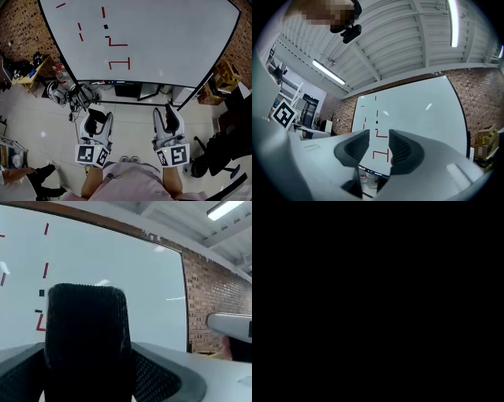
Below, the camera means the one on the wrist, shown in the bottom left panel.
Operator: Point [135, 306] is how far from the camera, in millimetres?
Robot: 670 millimetres
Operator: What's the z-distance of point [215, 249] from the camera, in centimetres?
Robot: 301.6 centimetres
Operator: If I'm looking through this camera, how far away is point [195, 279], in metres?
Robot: 2.222 metres
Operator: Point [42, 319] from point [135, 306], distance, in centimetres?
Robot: 40.4 centimetres
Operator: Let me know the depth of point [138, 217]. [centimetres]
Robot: 180.7 centimetres
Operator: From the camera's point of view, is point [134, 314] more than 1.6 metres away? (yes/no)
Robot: No
